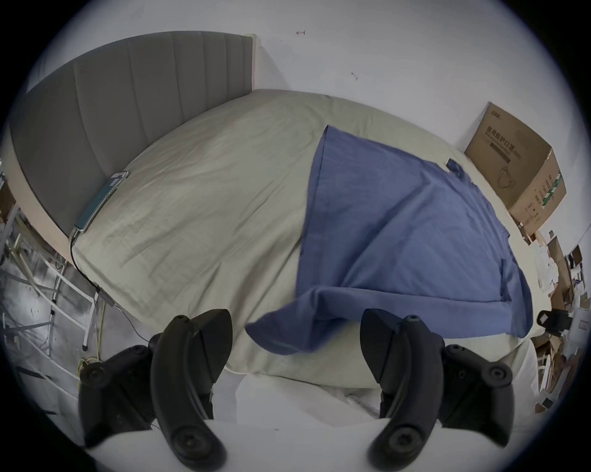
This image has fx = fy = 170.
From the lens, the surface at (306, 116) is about 46.0 centimetres away.
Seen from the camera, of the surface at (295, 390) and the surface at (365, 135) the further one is the surface at (365, 135).
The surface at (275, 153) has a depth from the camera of 30.5 centimetres.
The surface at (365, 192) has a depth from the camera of 26.0 centimetres.
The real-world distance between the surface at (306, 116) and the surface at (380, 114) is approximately 52.0 centimetres.
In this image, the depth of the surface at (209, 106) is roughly 51.1 centimetres.
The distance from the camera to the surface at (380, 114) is 68.0 centimetres.
